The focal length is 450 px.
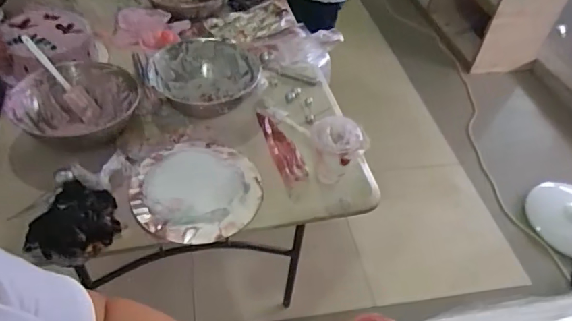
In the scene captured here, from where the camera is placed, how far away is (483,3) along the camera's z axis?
2610 millimetres

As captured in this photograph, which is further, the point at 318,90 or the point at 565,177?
the point at 565,177

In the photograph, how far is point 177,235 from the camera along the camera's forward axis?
79.5cm

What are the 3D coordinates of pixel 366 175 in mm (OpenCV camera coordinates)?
(168, 32, 946)

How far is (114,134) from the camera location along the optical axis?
3.005ft

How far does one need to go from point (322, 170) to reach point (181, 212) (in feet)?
0.901

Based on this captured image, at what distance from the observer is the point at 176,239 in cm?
79.4

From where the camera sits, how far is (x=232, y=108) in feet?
3.361

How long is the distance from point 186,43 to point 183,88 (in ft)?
0.345

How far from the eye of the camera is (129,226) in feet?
2.610

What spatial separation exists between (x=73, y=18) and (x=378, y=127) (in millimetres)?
1282

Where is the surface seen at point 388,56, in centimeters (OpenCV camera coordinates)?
(44.4, -45.0, 197.2)

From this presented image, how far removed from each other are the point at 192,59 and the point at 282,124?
0.866ft

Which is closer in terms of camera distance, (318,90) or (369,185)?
(369,185)

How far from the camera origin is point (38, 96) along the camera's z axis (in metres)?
0.939

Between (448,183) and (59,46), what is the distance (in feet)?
5.106

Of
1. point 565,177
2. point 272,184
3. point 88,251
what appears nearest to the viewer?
point 88,251

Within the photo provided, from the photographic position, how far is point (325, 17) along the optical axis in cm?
158.5

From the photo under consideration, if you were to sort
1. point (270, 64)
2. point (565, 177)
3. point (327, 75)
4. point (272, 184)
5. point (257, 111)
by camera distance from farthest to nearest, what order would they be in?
point (565, 177)
point (327, 75)
point (270, 64)
point (257, 111)
point (272, 184)

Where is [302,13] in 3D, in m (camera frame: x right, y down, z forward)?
(0.058, -0.519, 1.598)

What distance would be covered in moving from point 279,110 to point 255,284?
62.3cm

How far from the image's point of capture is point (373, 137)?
195.1cm
